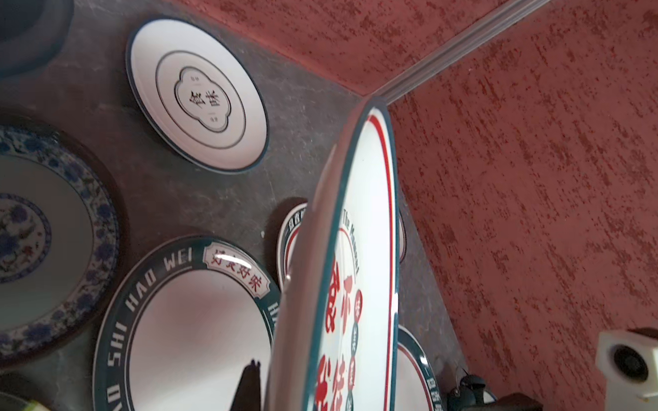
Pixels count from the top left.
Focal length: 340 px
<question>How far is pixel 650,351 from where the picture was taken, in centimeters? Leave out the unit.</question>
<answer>25</answer>
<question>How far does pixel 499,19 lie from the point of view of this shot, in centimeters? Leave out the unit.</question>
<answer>72</answer>
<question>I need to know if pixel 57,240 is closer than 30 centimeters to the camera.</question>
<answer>Yes</answer>
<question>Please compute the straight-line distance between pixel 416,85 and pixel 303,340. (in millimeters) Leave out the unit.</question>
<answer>830</answer>
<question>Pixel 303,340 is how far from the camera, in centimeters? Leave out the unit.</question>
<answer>6</answer>
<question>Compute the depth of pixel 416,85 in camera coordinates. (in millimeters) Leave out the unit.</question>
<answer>818</answer>
